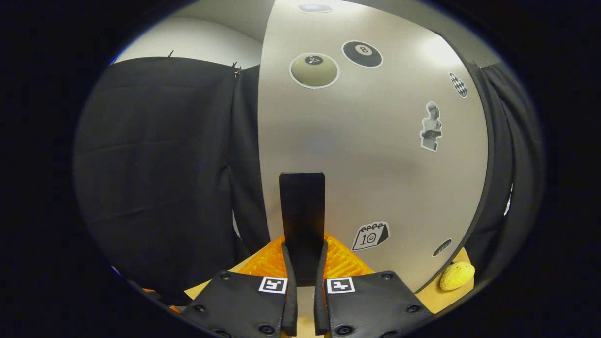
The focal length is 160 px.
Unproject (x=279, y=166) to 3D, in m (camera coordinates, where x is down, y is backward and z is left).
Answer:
(-0.002, -0.124, 0.017)

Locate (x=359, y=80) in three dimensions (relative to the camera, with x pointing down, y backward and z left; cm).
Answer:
(-8.7, -11.0, -5.0)

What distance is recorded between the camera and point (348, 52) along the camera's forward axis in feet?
0.344

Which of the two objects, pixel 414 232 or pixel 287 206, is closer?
pixel 287 206

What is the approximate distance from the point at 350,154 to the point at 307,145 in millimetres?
35

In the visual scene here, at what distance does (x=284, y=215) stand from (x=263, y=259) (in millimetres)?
38

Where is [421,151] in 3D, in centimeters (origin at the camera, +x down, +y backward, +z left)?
(-1.9, -11.5, -11.2)

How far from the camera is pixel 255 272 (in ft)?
0.229

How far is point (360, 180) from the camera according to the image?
123 mm

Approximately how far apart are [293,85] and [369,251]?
195mm

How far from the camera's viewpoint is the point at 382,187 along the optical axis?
0.123m

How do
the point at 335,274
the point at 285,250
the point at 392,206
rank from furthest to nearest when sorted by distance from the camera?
the point at 392,206 → the point at 285,250 → the point at 335,274

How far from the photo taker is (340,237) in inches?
5.22

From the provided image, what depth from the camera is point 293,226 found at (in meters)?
0.098

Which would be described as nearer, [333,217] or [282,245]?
[282,245]

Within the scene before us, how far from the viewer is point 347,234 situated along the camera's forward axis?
5.18 inches

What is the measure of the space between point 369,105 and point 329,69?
0.050 meters

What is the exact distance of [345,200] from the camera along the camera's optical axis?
126mm

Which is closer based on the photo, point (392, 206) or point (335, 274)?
point (335, 274)

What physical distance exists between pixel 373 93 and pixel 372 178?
3.28 inches

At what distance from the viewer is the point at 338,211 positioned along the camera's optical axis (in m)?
0.128

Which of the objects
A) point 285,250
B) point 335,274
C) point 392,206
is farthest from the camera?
point 392,206

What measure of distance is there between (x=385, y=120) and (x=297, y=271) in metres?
0.158
